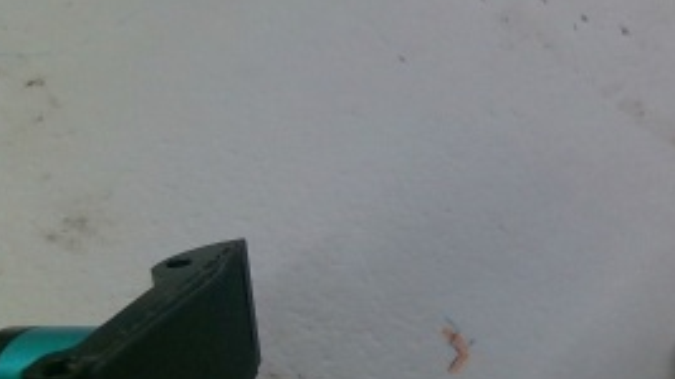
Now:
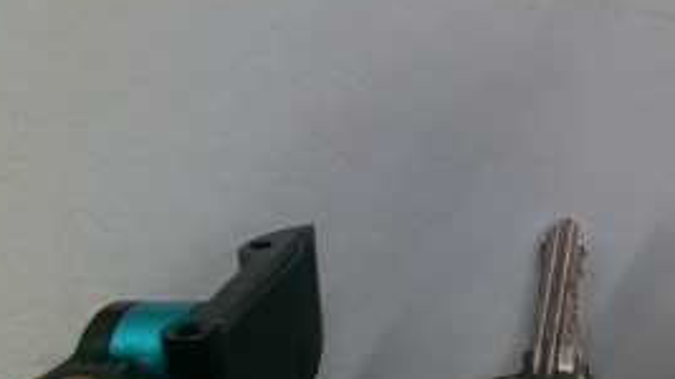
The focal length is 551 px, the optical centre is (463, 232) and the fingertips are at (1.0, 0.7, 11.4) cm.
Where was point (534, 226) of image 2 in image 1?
[674, 332]
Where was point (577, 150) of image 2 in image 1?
out of view
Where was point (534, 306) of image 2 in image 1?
out of view
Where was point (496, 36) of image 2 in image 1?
[651, 176]
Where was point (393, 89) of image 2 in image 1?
[564, 202]
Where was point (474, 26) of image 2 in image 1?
[633, 165]
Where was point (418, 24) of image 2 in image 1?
[588, 156]
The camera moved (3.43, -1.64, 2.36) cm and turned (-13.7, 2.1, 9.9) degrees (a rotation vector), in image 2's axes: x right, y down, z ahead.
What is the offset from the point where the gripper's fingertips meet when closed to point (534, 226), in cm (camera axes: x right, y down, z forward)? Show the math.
Match in image 1: (674, 332)
Lens distortion: small
Corrected for the turn = (674, 332) rotated by (13.7, -2.1, -9.9) degrees = (652, 164)
Parallax in x = 652 - 534 = 118 px
Pixels from centre = 652 - 463 = 189 px
Depth = (focal length * move right - pixels from centre * move ahead) / parallax = (551 * 3.43 - 189 * 2.36) / 118 = (1889.93 - 446.04) / 118 = 1443.89 / 118 = 12.2 cm
Right of the camera = (x - centre x) * depth / focal length = (534 - 463) * 12.2 / 551 = 1.6 cm
Down from the camera = (y - centre y) * depth / focal length = (226 - 232) * 12.2 / 551 = -0.1 cm
Offset = (right, down, depth) - fingertips = (1.6, -0.1, 12.2) - (1.0, 0.7, 11.4) = (0.6, -0.8, 0.8) cm
Would closing now pinch that exact spot? maybe
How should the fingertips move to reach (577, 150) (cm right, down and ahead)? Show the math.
Match in image 1: out of view, so can't triangulate
Depth: about 12.3 cm
Right of the camera = (x - centre x) * depth / focal length = (577 - 463) * 12.3 / 551 = 2.5 cm
Down from the camera = (y - centre y) * depth / focal length = (150 - 232) * 12.3 / 551 = -1.8 cm
Offset = (right, down, depth) - fingertips = (2.5, -1.8, 12.3) - (1.0, 0.7, 11.4) = (1.5, -2.5, 0.9) cm
Would closing now pinch that exact spot? no
